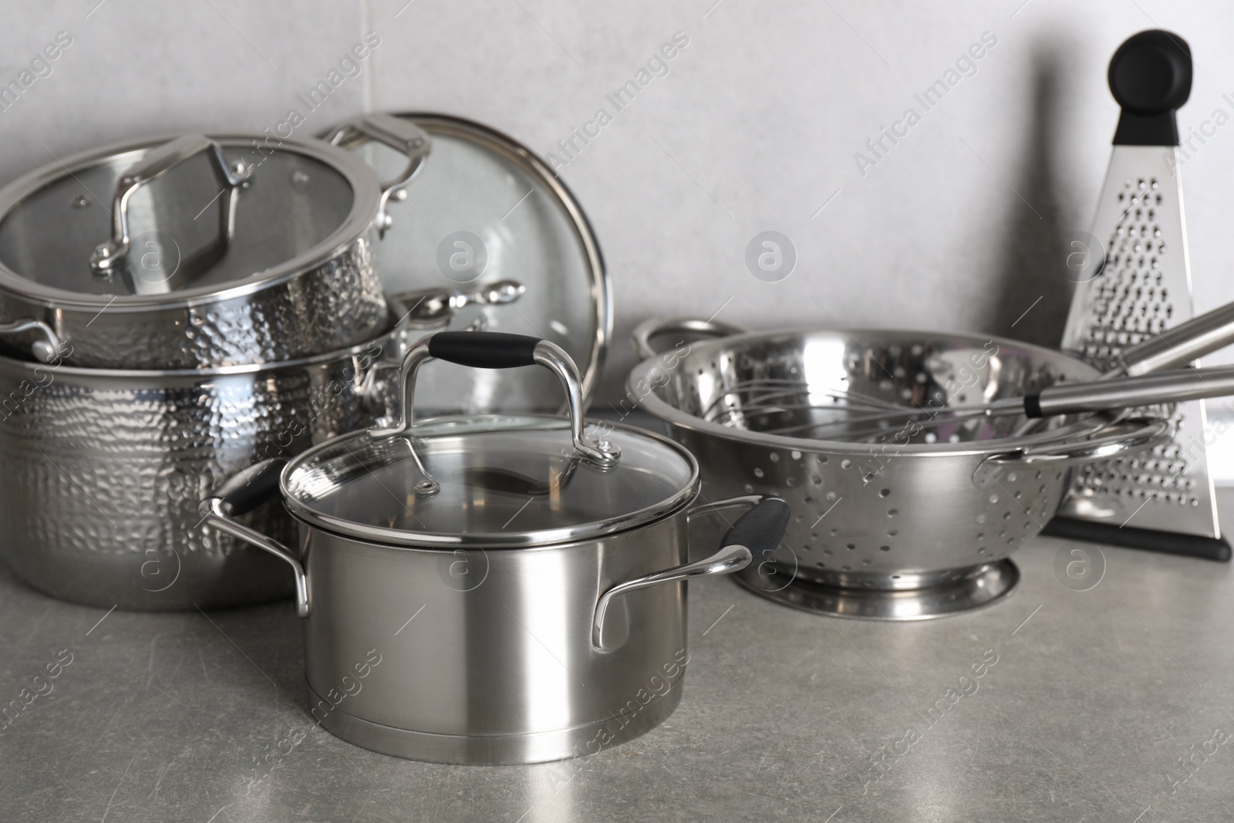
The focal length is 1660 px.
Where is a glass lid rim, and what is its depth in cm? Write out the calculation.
Position in the image: (490, 538)
Endpoints: (287, 505), (697, 494)
Apparent size = √((697 - 287)² + (505 - 494)²) = 410 px
True size ≈ 18.0 cm
Depth = focal length · true size / apparent size = 1660 · 18.0 / 410 = 72.9 cm
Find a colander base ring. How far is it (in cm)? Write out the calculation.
Position in the image: (890, 600)
Endpoints: (737, 582), (1013, 590)
Apparent size = √((1013 - 737)² + (590 - 582)²) = 276 px
True size ≈ 15.2 cm
Depth = focal length · true size / apparent size = 1660 · 15.2 / 276 = 91.4 cm
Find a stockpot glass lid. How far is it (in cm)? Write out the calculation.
Position in the image: (487, 481)
Endpoints: (283, 489), (697, 481)
Apparent size = √((697 - 283)² + (489 - 481)²) = 414 px
True size ≈ 19.1 cm
Depth = focal length · true size / apparent size = 1660 · 19.1 / 414 = 76.6 cm
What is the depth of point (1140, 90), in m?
0.999
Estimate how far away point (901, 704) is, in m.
0.810
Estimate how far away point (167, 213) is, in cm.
95.5
